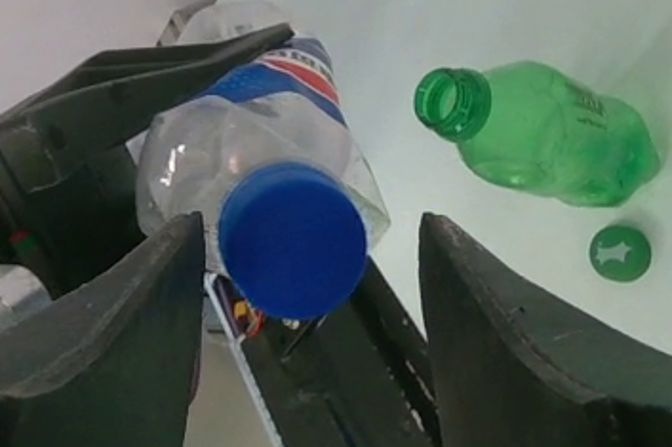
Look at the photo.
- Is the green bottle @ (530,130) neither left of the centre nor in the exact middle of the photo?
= yes
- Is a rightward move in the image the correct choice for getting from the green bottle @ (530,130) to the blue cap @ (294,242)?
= no
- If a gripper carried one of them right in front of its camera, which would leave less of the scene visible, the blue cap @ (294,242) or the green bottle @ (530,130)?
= the green bottle
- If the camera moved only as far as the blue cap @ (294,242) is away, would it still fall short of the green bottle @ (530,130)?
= yes
